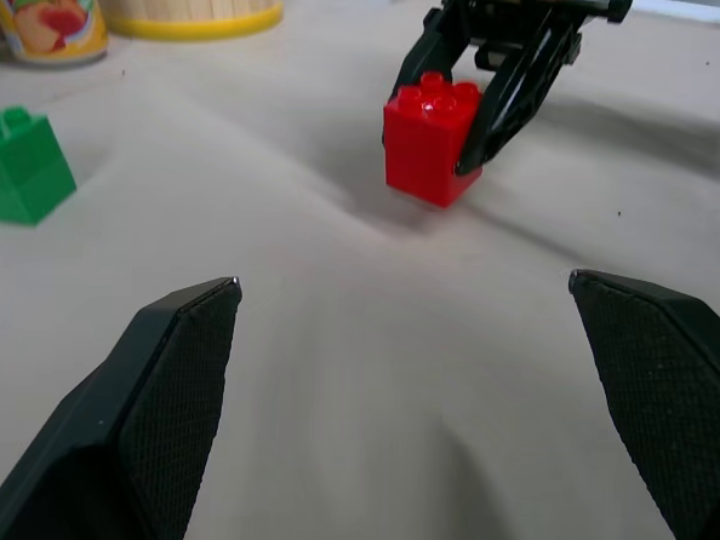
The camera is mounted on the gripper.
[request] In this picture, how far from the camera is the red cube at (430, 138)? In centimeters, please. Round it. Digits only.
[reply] 18
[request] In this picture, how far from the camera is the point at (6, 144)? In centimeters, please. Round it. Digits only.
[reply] 18
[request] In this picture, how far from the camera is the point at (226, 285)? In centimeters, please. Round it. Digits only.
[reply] 10
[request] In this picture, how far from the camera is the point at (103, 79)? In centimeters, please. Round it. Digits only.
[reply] 32
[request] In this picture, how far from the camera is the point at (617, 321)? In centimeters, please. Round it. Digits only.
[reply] 8
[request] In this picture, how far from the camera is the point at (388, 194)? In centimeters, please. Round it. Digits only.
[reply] 22
